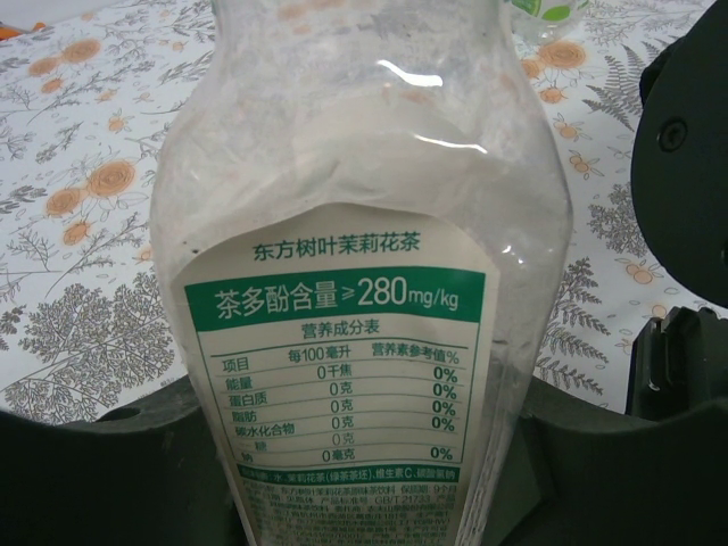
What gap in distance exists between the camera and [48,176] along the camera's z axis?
378mm

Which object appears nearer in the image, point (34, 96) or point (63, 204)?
point (63, 204)

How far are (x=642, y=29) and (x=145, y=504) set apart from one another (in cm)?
51.9

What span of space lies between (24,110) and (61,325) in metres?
0.26

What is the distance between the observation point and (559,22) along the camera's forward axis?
42.0 cm

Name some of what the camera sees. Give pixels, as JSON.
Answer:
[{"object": "clear bottle", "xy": [341, 284]}]

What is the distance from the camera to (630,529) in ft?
0.15

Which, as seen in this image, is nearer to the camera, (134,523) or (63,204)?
(134,523)

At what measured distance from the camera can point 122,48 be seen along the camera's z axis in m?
0.46

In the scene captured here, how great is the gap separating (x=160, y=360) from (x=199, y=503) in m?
0.23

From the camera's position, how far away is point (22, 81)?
0.45 metres

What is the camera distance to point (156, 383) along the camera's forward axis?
0.912ft

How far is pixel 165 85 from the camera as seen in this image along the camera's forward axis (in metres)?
0.42

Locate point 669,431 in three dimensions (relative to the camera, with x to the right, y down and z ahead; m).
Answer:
(0.028, 0.014, 0.040)

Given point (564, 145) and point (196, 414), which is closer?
point (196, 414)

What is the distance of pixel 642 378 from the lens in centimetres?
17.0

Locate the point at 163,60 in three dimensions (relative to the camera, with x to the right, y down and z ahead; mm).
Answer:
(-198, -215, 446)

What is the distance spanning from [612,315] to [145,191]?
354mm
